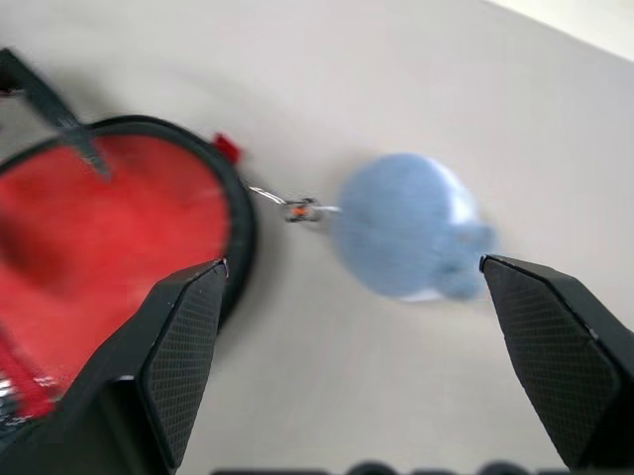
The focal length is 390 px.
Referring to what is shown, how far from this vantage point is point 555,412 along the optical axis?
74mm

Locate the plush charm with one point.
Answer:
(407, 229)

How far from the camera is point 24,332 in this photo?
0.734ft

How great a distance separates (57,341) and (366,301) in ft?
0.60

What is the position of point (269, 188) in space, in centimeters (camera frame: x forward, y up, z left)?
(28.5, 3.6, 3.0)

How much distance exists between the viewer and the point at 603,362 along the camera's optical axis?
6.2cm

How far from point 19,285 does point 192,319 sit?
216 millimetres

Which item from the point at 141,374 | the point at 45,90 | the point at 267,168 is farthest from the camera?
the point at 267,168

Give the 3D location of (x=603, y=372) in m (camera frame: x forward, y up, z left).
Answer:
(0.062, -0.022, -0.047)

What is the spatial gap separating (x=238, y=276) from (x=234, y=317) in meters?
0.03

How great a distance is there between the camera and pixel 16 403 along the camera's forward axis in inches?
8.22

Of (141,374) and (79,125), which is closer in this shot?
(141,374)

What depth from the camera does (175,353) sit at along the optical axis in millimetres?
71

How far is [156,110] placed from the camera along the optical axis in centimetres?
30.5

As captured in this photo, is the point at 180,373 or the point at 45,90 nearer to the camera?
the point at 180,373

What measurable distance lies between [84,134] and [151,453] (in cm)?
20.1

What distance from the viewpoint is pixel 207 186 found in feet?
0.87

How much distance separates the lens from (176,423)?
0.07 m
